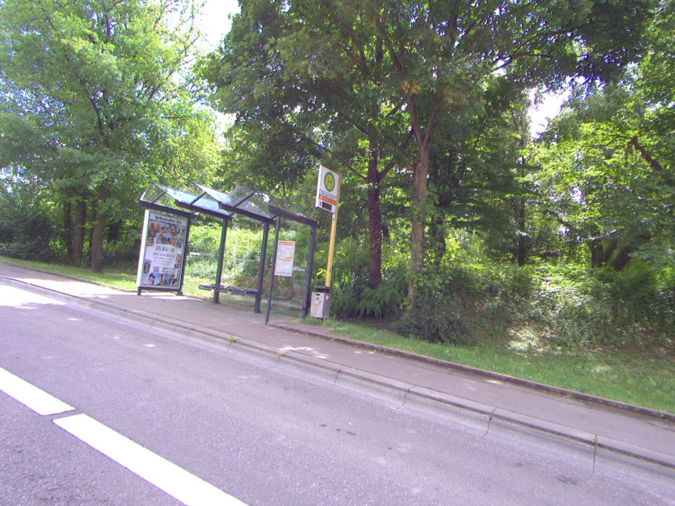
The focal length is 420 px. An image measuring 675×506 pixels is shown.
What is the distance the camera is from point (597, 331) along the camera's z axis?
10.3 metres

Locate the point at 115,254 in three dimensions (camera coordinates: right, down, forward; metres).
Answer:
(-11.40, 0.06, 21.92)

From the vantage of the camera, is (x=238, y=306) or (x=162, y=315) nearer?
(x=162, y=315)

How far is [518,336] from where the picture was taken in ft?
34.8

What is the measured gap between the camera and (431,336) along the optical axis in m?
9.30

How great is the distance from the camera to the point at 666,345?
9539 mm

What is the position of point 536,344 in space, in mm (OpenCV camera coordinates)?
(4891, 2158, 10175)

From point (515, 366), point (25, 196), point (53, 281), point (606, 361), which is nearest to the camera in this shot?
point (515, 366)

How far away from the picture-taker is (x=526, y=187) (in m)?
11.4

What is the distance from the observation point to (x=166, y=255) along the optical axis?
38.9ft

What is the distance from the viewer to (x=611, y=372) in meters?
8.22

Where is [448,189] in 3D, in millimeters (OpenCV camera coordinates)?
(3420, -1864, 12905)

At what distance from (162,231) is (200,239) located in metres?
9.30

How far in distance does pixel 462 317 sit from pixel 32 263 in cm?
1673

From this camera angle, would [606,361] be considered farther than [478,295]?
No

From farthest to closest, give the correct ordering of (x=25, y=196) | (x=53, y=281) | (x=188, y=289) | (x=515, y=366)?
(x=25, y=196) > (x=188, y=289) > (x=53, y=281) > (x=515, y=366)

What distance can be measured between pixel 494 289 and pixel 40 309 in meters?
12.0

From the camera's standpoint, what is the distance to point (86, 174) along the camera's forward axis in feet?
45.4

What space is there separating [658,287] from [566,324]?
2988mm

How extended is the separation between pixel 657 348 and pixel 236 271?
13.9 metres

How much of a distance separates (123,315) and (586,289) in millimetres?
12380

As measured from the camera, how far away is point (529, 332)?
1081 centimetres
